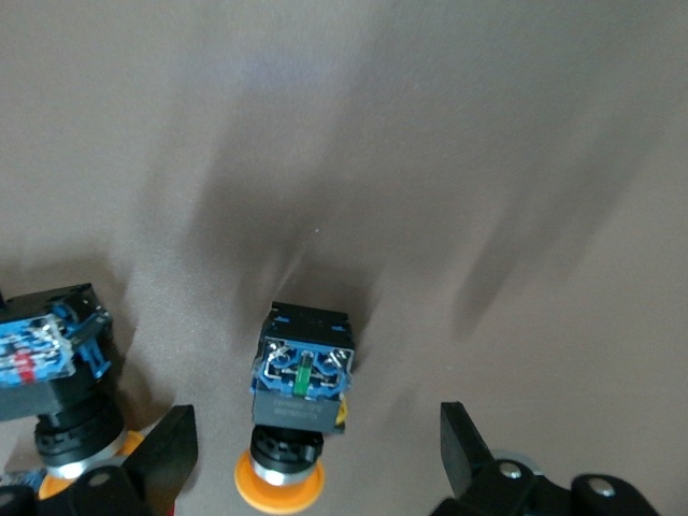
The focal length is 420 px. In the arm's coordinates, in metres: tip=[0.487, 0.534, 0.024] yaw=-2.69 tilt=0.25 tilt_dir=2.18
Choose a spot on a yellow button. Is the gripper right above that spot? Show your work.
Yellow button: at (302, 403)
Where the gripper would land: (319, 411)
Error right in the image ≈ -0.005 m
Error up in the image ≈ 0.007 m
Image right, in the arm's axes = (cos(yaw), sin(yaw)) = (cos(-2.69), sin(-2.69)) = (-0.900, -0.436)
Image up, in the arm's axes = (-sin(yaw), cos(yaw)) = (0.436, -0.900)
Move = error right × image right + error up × image up = -0.005 × (-0.900, -0.436) + 0.007 × (0.436, -0.900) = (0.008, -0.004) m
Target = tip + move = (0.487, 0.534) + (0.008, -0.004) = (0.495, 0.530) m
Length of the move = √(0.008² + (-0.004)²) = 0.009 m
Lined up (within 0.02 m)? 0.009 < 0.02, so yes
